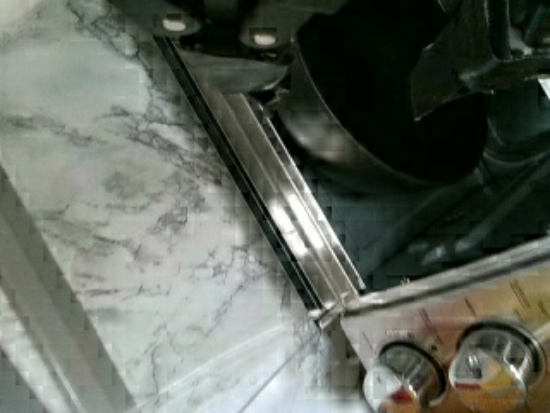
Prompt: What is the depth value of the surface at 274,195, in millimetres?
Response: 317 mm

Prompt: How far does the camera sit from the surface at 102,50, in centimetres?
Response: 32.3 cm

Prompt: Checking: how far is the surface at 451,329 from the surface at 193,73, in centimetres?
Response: 20.0 cm

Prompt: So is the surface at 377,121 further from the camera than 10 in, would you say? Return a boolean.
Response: True

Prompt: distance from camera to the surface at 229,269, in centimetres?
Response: 32.7 cm

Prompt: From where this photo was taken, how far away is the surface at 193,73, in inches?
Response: 12.2 in

